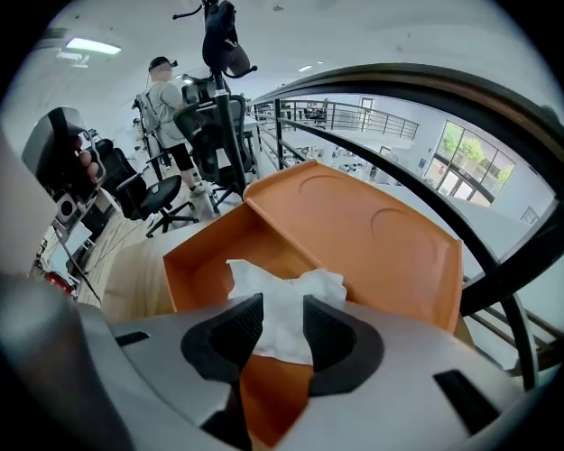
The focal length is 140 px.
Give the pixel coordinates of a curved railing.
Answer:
(415, 93)

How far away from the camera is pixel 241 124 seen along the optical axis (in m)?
0.85

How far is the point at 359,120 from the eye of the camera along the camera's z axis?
4107 mm

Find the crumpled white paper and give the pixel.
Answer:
(284,305)

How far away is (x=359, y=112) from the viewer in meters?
3.77

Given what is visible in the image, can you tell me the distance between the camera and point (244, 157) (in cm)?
105.1

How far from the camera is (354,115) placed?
3.95m

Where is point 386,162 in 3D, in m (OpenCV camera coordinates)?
(0.240, -0.145, 0.255)

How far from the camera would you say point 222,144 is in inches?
34.44

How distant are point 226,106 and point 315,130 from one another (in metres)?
0.36

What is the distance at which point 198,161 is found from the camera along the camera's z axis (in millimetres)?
946

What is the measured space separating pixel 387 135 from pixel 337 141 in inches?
289.65

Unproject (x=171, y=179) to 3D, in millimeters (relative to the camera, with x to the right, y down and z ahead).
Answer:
(-1052, -447, 1057)

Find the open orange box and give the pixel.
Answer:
[208,257]

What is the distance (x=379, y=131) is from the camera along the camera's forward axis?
4.50 m
